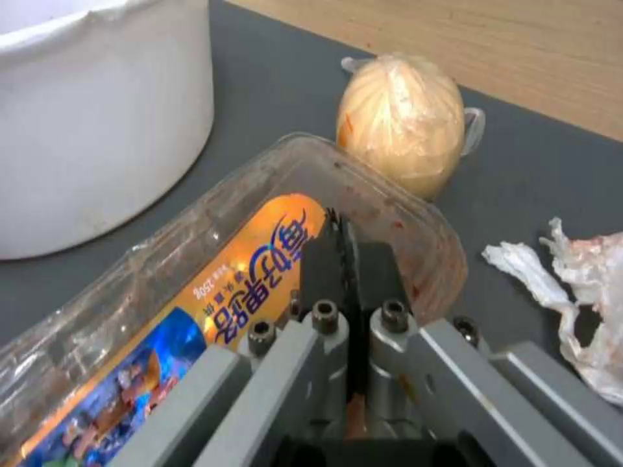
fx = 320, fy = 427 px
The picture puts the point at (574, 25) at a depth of 0.339 meters.
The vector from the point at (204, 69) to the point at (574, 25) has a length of 0.386 meters.
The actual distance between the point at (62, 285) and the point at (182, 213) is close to 0.069 meters.
